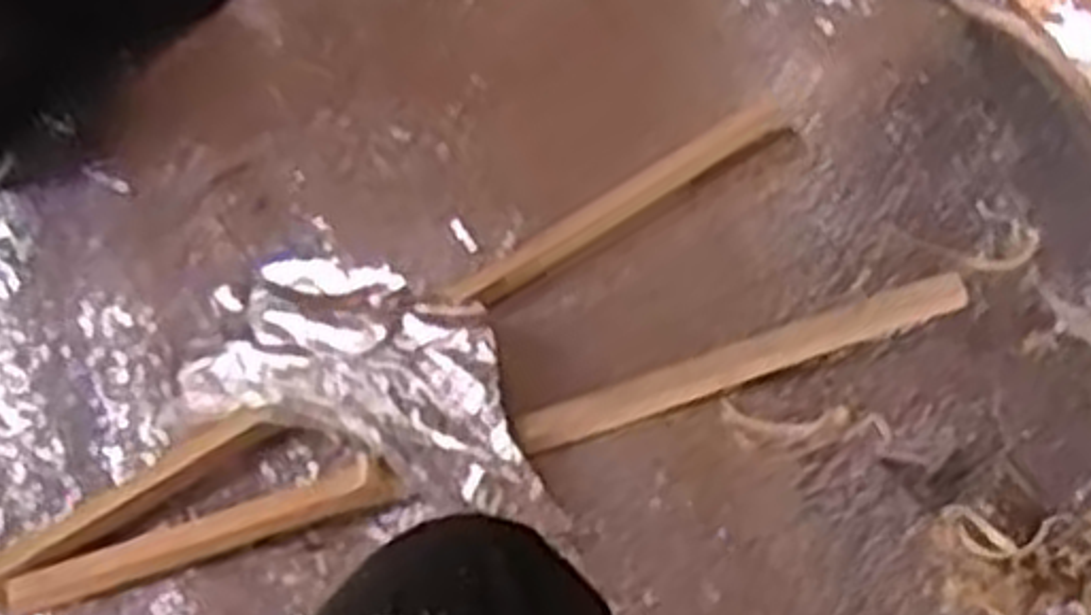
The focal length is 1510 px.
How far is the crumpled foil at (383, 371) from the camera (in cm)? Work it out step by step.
Opposite edges: (180, 369), (544, 495)
True span ≈ 20.2 cm
Span in the image = √((544 − 180)² + (495 − 369)²) = 385 px
Distance from the camera = focal length × true span / span in the image = 1510 × 20.2 / 385 = 79.2 cm
